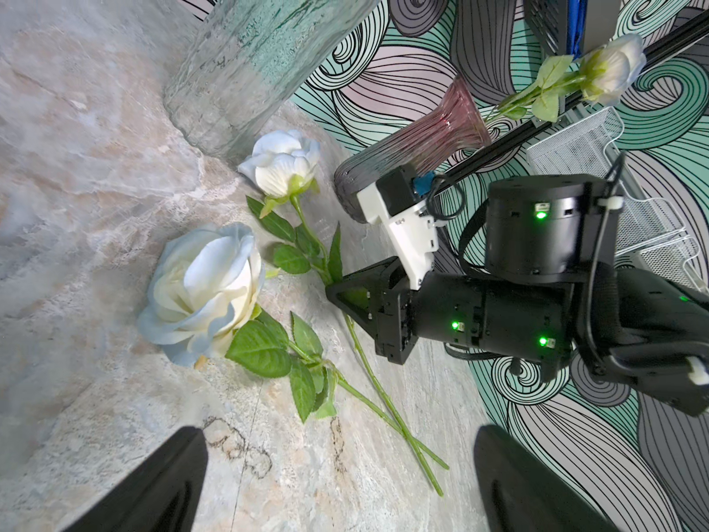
Question: depth from camera for the spot at pixel (x=274, y=489)
Use cm. Just the number.
Answer: 20.1

Question: Would you say the spot at pixel (x=365, y=39) lies more than 70 cm from where the camera is?
Answer: No

Question: At what distance from the camera does the spot at pixel (x=337, y=276) appear? Use cm. Just the number.
Answer: 34.6

Question: Estimate how far from the lens the spot at pixel (x=220, y=271) is. Use cm. Just the number.
Answer: 16.8

